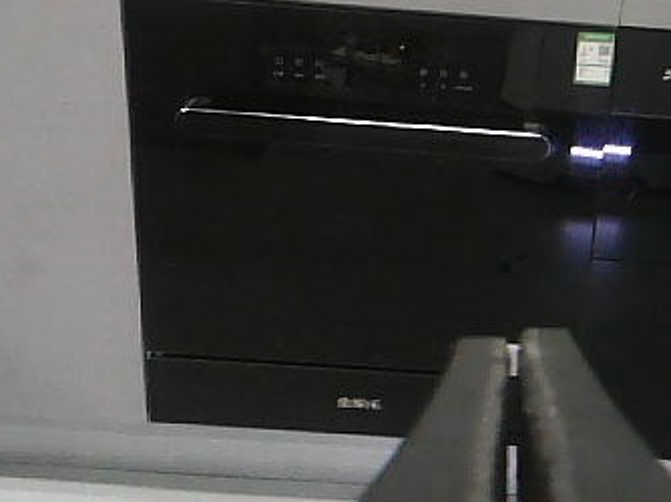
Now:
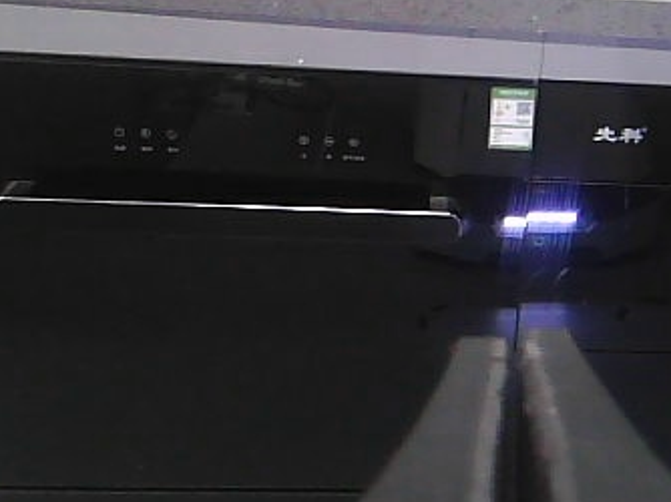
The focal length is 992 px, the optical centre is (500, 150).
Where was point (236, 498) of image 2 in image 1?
[355, 375]
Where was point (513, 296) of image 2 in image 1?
[593, 209]
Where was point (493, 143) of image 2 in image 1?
[578, 79]
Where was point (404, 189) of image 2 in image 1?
[502, 116]
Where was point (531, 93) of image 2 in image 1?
[611, 37]
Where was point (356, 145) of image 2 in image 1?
[466, 77]
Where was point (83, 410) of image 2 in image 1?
[236, 292]
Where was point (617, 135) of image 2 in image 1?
out of view
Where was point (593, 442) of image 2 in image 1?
on the gripper
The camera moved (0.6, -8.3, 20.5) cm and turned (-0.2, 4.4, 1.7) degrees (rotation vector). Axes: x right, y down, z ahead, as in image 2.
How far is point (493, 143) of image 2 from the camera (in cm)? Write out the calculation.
In image 1: (578, 79)
Lens distortion: small
Corrected for the turn = (578, 79) rotated by (0.2, -4.4, -1.7) degrees = (499, 75)
Parallax in y = 75 − 143 = -68 px
Pixels from centre = 75 − 150 = -75 px
Depth = (focal length × move down − pixels from centre × move ahead) / parallax = (992 × (-8.3) − (-75) × 20.5) / (-68) = (-8233.6 − (-1537.5)) / (-68) = -6696.1 / (-68) = 98.5 cm
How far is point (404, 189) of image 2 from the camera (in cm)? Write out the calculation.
In image 1: (502, 116)
Lens distortion: small
Corrected for the turn = (502, 116) rotated by (0.2, -4.4, -1.7) degrees = (425, 114)
Parallax in y = 114 − 189 = -75 px
Pixels from centre = 114 − 150 = -36 px
Depth = (focal length × move down − pixels from centre × move ahead) / parallax = (992 × (-8.3) − (-36) × 20.5) / (-75) = (-8233.6 − (-738)) / (-75) = -7495.6 / (-75) = 99.9 cm
